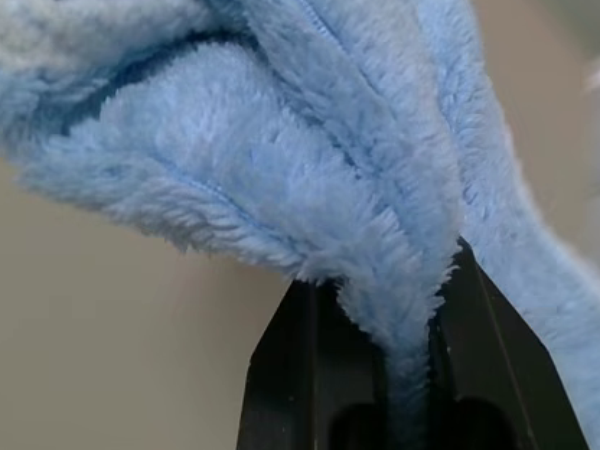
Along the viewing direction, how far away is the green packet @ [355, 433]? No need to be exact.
The camera can't see the green packet from here.
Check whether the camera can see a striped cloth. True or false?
False
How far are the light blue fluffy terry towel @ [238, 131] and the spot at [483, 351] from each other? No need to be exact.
4 centimetres
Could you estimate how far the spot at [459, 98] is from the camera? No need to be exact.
10 centimetres
